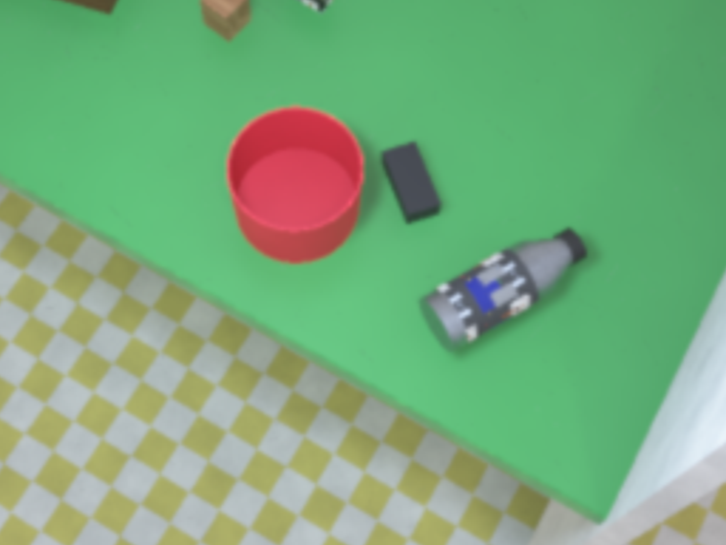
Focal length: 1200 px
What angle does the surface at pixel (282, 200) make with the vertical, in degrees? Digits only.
90

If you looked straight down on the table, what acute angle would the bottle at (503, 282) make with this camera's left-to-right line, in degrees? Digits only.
31

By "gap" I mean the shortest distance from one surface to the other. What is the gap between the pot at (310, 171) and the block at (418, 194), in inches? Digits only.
1.2

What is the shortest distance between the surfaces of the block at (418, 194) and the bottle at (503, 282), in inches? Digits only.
2.5

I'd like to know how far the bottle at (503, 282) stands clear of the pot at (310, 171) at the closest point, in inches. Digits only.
3.3

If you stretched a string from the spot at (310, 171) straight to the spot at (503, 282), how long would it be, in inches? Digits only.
8.0

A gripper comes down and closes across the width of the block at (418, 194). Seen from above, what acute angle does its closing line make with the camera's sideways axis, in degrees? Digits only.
24

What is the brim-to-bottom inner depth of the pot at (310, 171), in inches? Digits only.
2.8

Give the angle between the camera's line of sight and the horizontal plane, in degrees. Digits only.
69

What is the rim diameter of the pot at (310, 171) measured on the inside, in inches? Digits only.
4.2

